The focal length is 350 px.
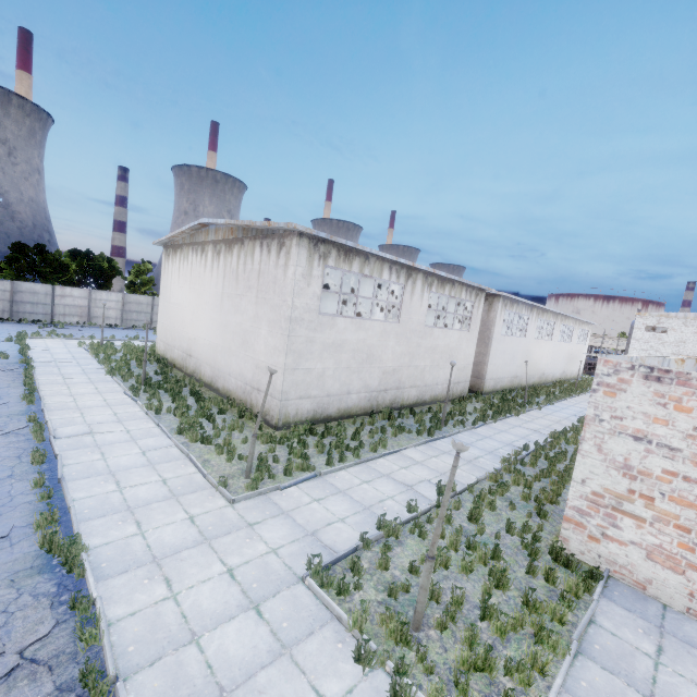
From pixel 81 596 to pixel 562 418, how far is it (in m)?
25.9

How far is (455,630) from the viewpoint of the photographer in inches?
241

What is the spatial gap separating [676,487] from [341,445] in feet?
29.6

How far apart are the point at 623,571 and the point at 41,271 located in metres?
47.9

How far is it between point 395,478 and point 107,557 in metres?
7.83

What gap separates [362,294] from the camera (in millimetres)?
33188

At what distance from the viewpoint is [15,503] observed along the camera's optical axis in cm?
782

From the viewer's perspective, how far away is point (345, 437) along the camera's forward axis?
1428 cm

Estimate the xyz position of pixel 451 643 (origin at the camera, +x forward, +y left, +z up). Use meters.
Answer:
(5.87, -1.73, -4.96)

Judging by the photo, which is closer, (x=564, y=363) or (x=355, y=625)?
(x=355, y=625)

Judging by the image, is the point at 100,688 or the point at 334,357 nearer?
the point at 100,688

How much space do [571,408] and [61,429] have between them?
103 ft

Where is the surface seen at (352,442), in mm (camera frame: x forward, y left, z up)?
(14133, -155, -3820)

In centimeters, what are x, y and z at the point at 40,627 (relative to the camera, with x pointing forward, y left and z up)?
(514, 454, -412)

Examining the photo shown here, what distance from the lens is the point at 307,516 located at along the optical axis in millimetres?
8805

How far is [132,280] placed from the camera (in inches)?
1686

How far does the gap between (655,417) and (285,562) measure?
28.0ft

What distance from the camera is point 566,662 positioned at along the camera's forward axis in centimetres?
564

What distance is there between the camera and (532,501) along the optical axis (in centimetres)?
1124

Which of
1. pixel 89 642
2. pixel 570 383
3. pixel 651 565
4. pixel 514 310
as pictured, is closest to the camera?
pixel 89 642

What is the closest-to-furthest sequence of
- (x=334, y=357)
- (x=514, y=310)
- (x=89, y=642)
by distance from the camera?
(x=89, y=642) < (x=334, y=357) < (x=514, y=310)

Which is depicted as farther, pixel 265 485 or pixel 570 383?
pixel 570 383

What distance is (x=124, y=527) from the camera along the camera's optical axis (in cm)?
754
